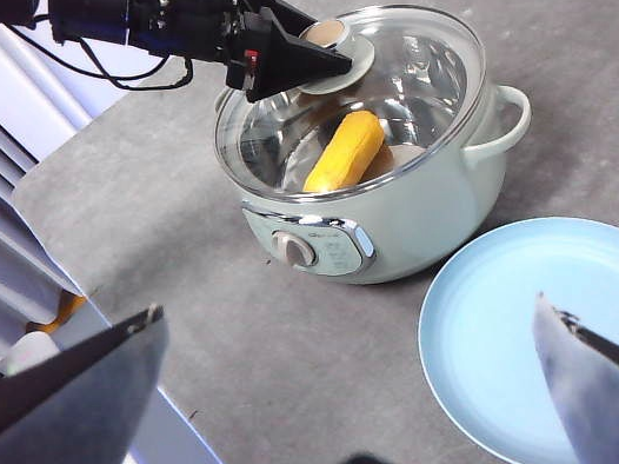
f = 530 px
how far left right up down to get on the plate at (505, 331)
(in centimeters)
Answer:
11.8 centimeters to the right, 16.1 centimeters down.
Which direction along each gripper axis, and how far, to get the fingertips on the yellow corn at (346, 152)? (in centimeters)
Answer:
0.7 centimeters to the left, 4.8 centimeters down, 35.9 centimeters forward.
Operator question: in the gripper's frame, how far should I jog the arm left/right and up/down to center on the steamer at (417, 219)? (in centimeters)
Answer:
4.8 centimeters to the right, 7.7 centimeters down.
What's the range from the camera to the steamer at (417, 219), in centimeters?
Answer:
About 40.9 centimeters.
